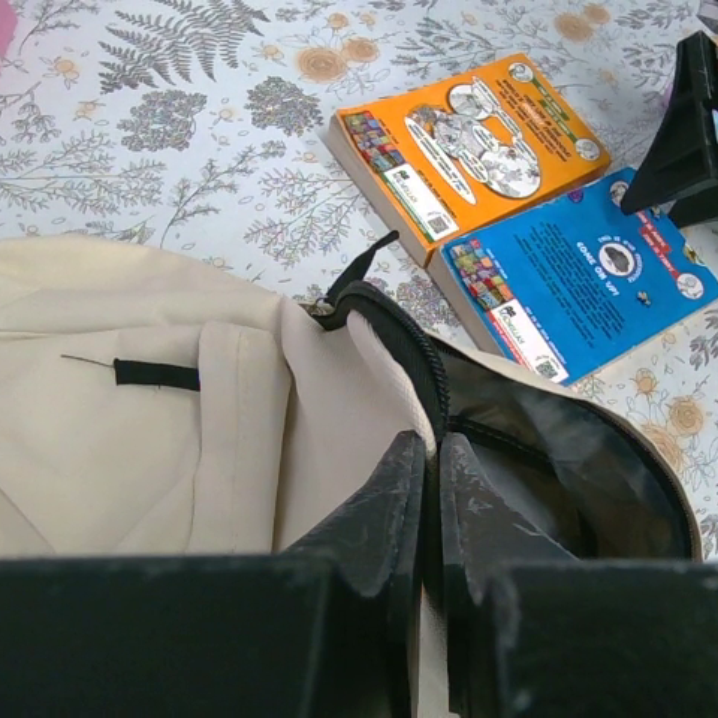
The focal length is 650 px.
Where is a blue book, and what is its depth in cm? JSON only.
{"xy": [570, 280], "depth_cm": 47.2}
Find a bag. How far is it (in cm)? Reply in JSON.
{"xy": [94, 403], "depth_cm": 32.0}
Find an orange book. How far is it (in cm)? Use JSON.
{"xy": [470, 148], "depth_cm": 50.3}
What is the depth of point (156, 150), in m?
0.465
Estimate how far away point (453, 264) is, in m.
0.452
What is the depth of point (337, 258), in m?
0.462
